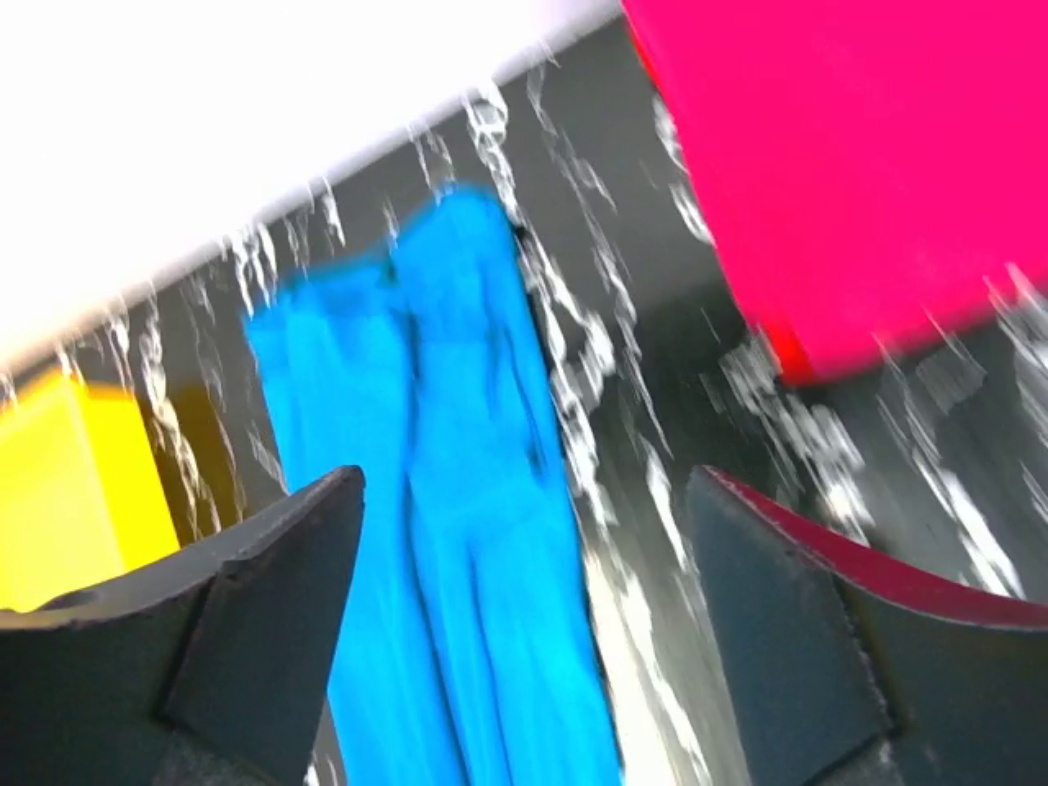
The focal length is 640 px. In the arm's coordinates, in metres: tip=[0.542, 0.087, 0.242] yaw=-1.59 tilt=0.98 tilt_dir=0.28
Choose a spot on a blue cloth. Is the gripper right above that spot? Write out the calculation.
Blue cloth: pixel (402, 369)
Going straight down, the gripper lands at: (689, 451)
Offset right in the image ~ -0.179 m
Offset up in the image ~ 0.052 m
Image right, in the arm's axes = (cos(yaw), sin(yaw)) = (cos(-1.59), sin(-1.59)) = (-0.019, -1.000)
Image up, in the arm's axes = (-sin(yaw), cos(yaw)) = (1.000, -0.019)
Move = offset right * image right + offset up * image up = -0.179 * (-0.019, -1.000) + 0.052 * (1.000, -0.019) = (0.055, 0.178) m
Target = tip + move = (0.542, 0.087) + (0.055, 0.178) = (0.597, 0.265) m
Length of the move = sqrt(0.055**2 + 0.178**2) = 0.186 m
Lined up (within 0.02 m)? 0.186 >= 0.02, so no
